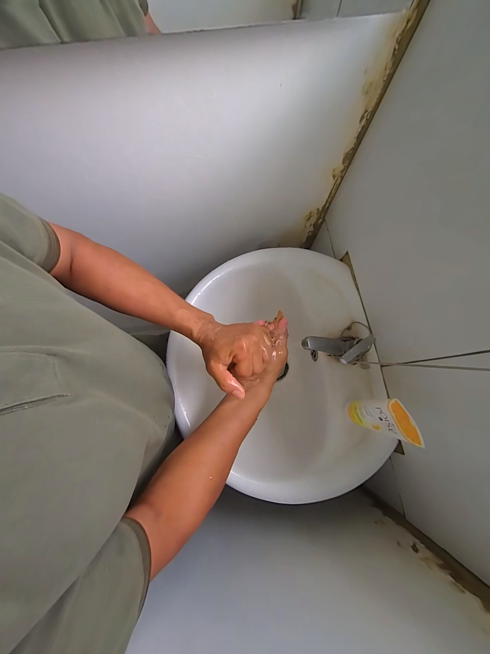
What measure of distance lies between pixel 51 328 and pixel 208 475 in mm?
247

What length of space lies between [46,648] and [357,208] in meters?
0.68

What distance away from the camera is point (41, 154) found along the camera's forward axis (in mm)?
325

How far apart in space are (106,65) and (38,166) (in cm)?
18.1

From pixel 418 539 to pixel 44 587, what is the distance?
1.579 feet

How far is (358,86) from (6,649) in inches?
23.15

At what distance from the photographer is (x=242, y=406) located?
1.189 ft

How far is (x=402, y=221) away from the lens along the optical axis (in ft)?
1.57

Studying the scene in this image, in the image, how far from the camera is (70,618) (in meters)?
0.15

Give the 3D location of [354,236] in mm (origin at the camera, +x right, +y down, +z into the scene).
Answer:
(260, -214, 560)

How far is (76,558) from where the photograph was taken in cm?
15.0

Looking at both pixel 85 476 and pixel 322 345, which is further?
pixel 322 345

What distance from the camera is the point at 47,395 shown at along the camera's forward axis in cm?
17.3

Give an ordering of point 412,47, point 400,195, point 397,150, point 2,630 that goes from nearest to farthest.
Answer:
1. point 2,630
2. point 412,47
3. point 397,150
4. point 400,195

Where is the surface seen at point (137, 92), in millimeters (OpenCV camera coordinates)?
(-127, -276, 278)

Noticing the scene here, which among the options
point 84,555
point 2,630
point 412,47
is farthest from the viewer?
point 412,47

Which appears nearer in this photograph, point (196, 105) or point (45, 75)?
point (45, 75)

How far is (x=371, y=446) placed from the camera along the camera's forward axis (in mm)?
403

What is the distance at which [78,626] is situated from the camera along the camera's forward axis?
153 mm

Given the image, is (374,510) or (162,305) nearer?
(162,305)

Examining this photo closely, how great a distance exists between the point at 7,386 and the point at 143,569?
20.3cm

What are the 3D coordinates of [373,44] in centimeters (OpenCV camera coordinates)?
(15.2, -33.5, 28.0)

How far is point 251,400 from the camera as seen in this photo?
1.206ft
